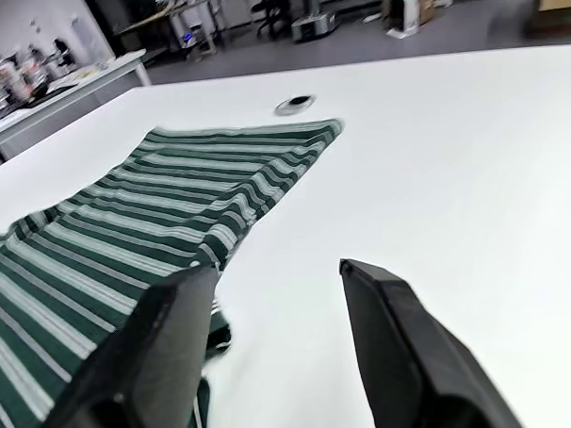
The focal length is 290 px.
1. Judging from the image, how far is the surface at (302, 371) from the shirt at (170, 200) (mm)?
246 millimeters
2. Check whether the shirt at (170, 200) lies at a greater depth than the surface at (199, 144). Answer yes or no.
No
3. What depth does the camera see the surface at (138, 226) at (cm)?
30.3 centimeters
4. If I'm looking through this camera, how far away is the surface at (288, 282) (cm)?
19.9 centimeters
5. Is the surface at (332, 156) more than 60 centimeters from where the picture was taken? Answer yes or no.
No
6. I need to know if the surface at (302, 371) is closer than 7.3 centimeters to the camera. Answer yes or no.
No
